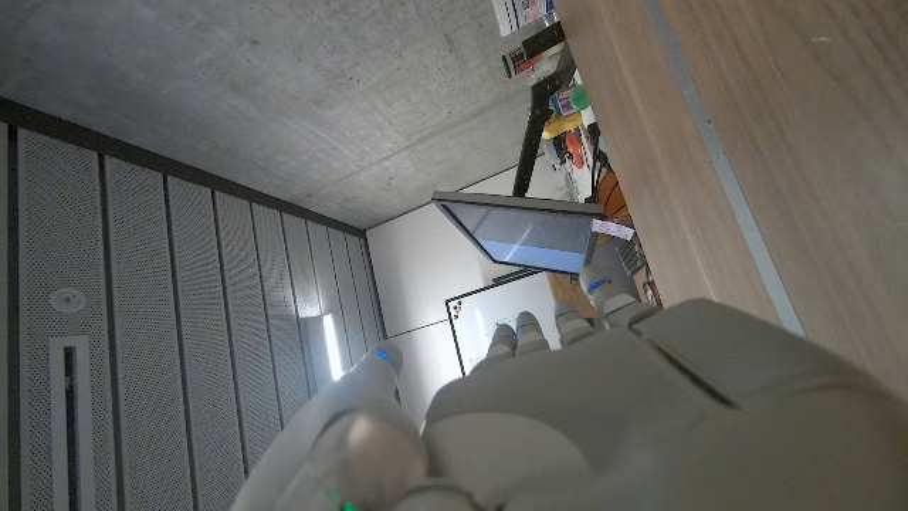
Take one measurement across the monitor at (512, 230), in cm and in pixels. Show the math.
Real size ≈ 35.6 cm
Edge pixels: (454, 224), (595, 240)
Size in pixels = √((595 − 454)² + (240 − 224)²) = 142 px
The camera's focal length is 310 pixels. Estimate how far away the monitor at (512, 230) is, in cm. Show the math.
Depth = focal length × real size / size in pixels = 310 × 35.6 / 142 = 77.7 cm
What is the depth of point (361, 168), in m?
1.85
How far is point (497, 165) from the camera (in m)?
2.29
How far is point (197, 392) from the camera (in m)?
1.25
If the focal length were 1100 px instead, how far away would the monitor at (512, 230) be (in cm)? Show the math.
Depth = focal length × real size / size in pixels = 1100 × 35.6 / 142 = 275.8 cm
